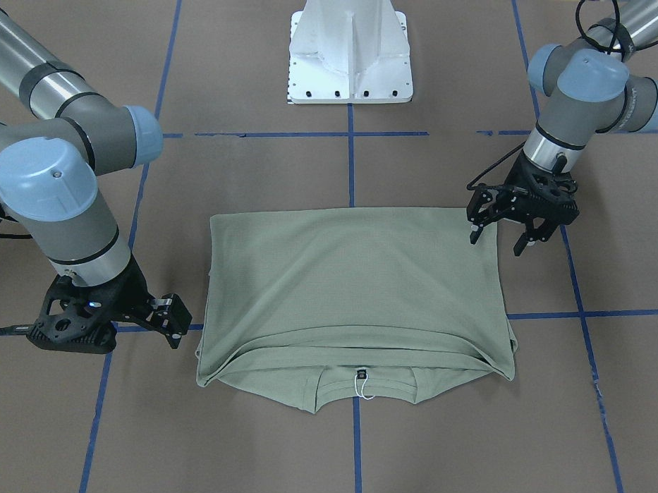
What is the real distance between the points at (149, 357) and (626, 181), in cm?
94.3
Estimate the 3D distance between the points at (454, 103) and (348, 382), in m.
0.631
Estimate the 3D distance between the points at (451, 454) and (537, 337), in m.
0.247
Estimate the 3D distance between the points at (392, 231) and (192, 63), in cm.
59.7
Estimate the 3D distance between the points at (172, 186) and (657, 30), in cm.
87.8
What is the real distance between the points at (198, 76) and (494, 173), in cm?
65.9
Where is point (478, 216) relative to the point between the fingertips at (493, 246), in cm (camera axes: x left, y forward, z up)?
3.3, -4.3, 4.7
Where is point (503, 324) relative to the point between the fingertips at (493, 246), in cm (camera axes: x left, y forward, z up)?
-1.5, -0.6, -13.2
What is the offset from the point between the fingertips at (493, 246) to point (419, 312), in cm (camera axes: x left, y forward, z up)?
12.5, 0.8, -11.3
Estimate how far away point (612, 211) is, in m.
0.958
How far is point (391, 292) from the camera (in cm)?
84.4
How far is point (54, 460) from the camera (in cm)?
72.3
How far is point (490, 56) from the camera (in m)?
1.118
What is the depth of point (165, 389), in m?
0.775
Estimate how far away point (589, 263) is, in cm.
90.0
